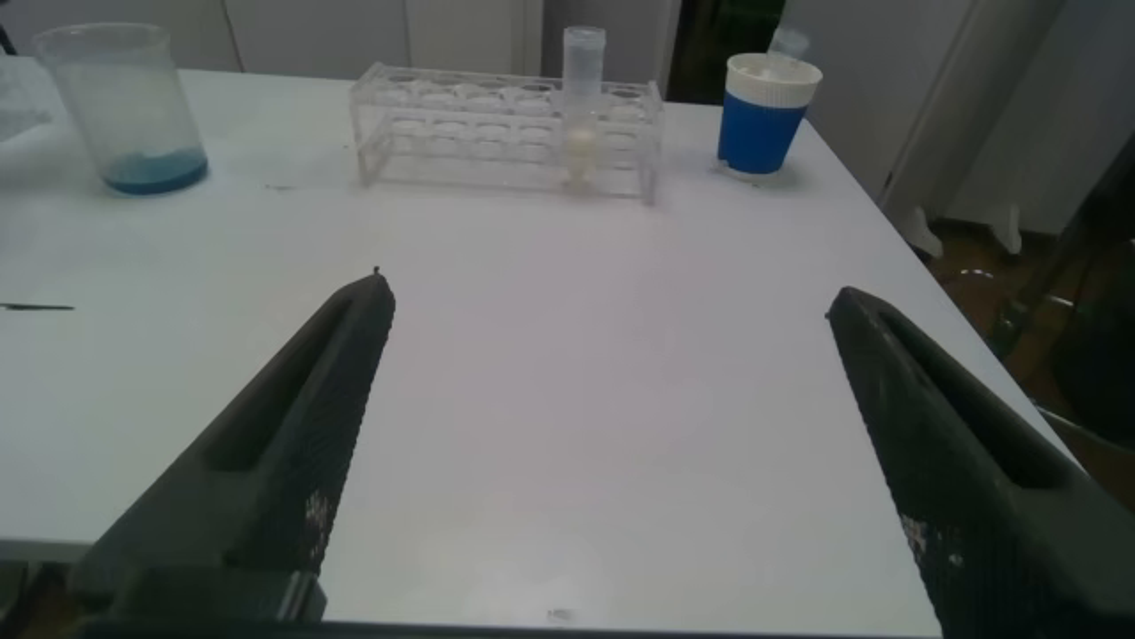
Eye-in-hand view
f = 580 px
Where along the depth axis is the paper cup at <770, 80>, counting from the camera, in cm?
Roughly 45.3 cm.

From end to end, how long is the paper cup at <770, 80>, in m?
Maybe 0.099 m.

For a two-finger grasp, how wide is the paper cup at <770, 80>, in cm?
About 6.2 cm across.

